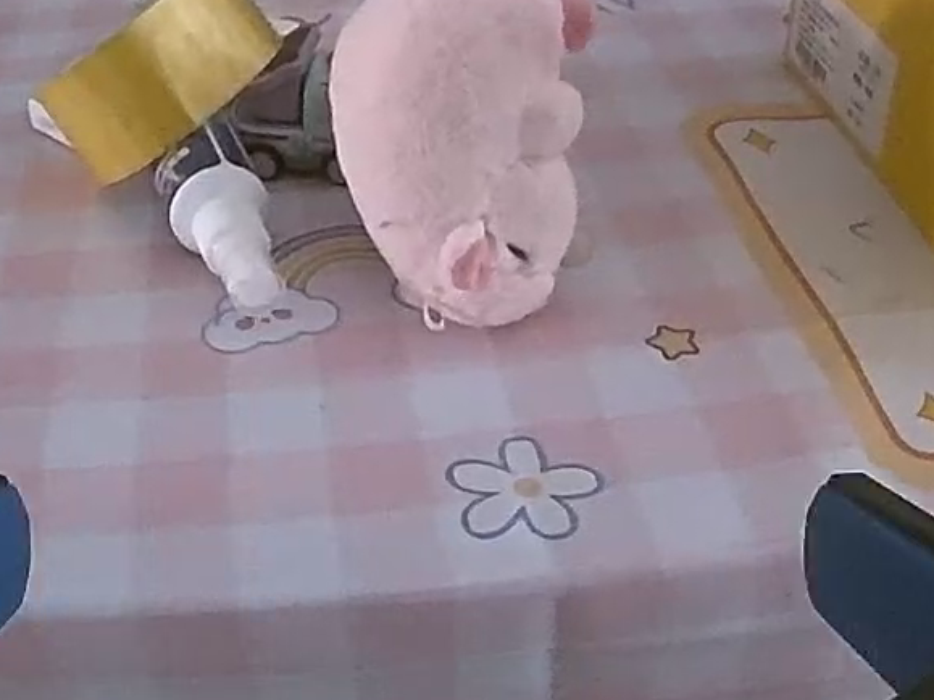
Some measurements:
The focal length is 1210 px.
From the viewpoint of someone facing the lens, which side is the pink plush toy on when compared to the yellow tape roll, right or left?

left

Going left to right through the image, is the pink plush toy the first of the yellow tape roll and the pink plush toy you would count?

no

